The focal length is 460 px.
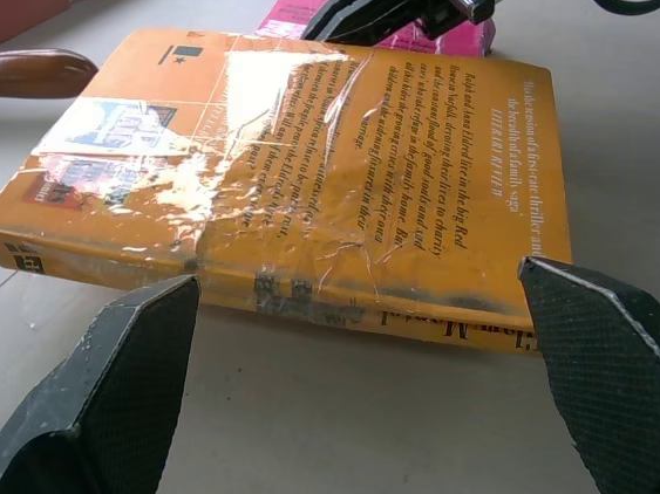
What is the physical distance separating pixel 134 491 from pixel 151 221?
0.404ft

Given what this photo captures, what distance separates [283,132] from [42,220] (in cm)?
10.3

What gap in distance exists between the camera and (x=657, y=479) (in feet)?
0.205

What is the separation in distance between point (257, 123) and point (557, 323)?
15.7 centimetres

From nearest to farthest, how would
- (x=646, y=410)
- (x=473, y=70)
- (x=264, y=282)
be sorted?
(x=646, y=410)
(x=264, y=282)
(x=473, y=70)

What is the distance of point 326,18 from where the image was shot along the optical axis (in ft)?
0.846

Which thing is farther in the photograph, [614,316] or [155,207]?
[155,207]

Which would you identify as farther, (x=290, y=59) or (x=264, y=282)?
(x=290, y=59)

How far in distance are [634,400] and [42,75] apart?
1.075 feet

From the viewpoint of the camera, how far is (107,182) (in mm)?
187

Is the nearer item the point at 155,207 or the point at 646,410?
the point at 646,410

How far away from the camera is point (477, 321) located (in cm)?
14.8

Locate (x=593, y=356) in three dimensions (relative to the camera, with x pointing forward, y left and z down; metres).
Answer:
(0.077, -0.044, 0.018)

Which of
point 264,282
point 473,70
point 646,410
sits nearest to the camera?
point 646,410

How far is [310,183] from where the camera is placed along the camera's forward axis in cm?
18.4

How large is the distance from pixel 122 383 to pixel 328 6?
0.248 metres

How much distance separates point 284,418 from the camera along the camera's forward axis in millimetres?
185

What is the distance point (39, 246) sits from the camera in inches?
6.72

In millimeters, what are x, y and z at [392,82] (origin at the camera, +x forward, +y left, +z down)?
(223, -29, -79)

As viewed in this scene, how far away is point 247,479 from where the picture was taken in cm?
17.0

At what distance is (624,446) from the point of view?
7.0 cm

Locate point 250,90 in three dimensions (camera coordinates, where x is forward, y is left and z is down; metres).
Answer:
(0.222, 0.038, -0.075)

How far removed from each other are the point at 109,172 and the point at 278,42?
0.378 feet
